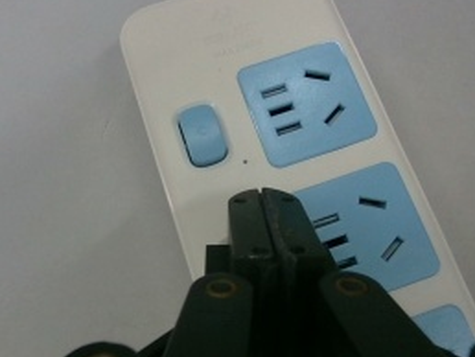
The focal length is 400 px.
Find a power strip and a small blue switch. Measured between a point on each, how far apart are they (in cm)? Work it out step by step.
Power strip: at (264, 116), depth ≈ 12.2 cm
Small blue switch: at (199, 129), depth ≈ 12.0 cm
Offset in the image plane ≈ 2.0 cm
Depth offset = 12.2 - 12.0 = 0.2 cm
Straight-line distance = sqrt(offset in the image plane^2 + depth offset^2) = sqrt(2.0^2 + 0.2^2) = 2.0 cm
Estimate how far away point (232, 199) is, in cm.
10.9
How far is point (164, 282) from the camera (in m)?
0.140
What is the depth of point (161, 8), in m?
0.134
